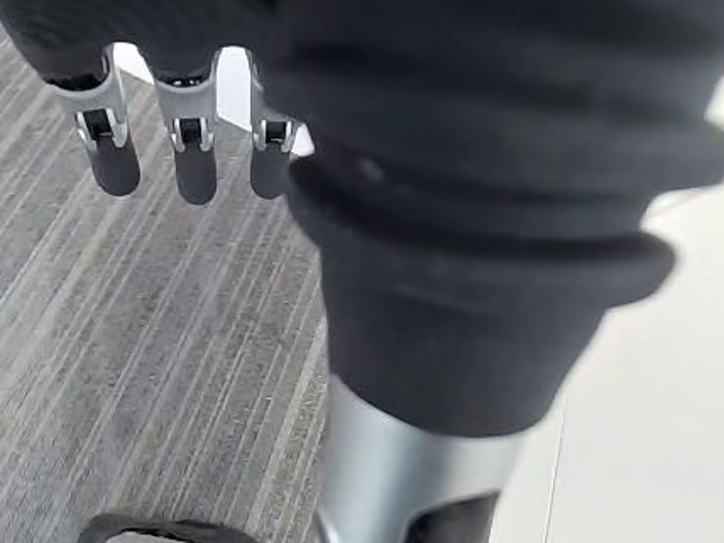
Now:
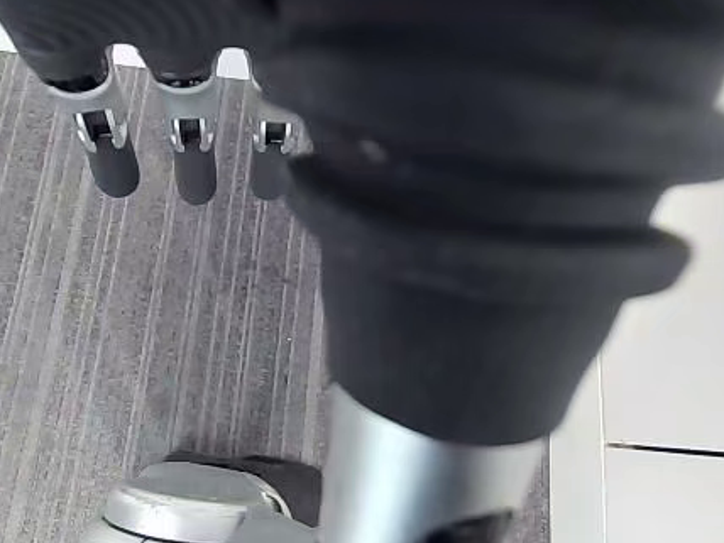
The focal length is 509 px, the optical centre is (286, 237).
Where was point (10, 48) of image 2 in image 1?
hidden
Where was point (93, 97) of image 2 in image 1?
on the gripper
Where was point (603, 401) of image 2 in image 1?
[550, 542]
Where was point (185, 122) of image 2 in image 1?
on the gripper
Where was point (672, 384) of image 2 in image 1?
[625, 538]
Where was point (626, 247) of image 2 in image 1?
on the gripper
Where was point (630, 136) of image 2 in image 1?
on the gripper
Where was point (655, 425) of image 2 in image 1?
out of view
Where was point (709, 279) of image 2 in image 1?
[678, 448]
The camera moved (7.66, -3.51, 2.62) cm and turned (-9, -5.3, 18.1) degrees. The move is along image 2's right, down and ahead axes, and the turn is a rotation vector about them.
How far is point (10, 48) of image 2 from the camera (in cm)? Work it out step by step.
In image 1: hidden, so can't triangulate
Depth by eye ~ 66.5 cm
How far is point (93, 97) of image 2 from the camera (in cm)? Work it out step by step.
In image 1: it moves with the camera, so can't triangulate
Depth by eye ~ 12.8 cm
